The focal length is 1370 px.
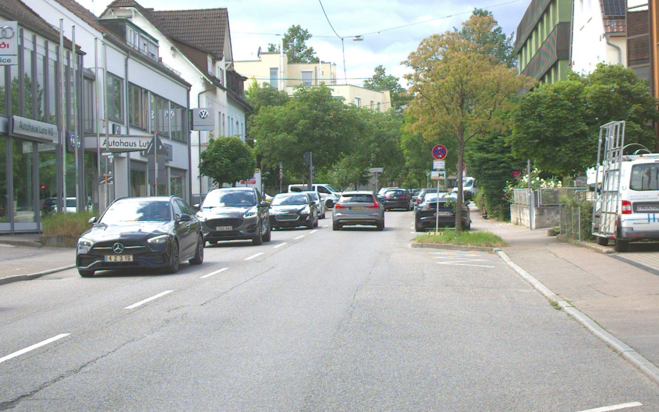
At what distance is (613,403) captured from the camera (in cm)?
975

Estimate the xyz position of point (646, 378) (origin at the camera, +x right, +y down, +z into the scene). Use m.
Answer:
(2.56, 1.39, 11.09)

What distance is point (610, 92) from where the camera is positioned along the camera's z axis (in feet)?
115

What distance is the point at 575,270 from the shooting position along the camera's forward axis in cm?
2448

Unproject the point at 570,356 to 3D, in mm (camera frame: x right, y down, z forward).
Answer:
(2211, 1375, 12593)

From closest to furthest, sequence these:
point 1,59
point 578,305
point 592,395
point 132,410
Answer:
point 132,410 < point 592,395 < point 578,305 < point 1,59

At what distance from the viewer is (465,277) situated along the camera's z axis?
23353 mm

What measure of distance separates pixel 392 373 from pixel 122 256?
14686mm

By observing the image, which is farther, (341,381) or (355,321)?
(355,321)

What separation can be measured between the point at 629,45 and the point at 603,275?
79.2 ft

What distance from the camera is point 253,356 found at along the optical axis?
12450 millimetres

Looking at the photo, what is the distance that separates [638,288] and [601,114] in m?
16.4

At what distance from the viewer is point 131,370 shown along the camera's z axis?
11.5 metres

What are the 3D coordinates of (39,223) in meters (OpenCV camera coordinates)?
(-8.96, 0.53, 42.58)

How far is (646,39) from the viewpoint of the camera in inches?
1515

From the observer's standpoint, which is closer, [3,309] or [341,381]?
[341,381]

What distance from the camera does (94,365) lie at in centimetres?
1182

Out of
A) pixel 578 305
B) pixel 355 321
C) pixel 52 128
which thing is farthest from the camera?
pixel 52 128

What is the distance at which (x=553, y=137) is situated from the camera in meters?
35.8

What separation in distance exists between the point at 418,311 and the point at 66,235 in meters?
22.0

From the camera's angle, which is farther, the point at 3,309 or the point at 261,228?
the point at 261,228

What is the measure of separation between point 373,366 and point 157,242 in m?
14.1

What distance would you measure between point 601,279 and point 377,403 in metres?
12.9
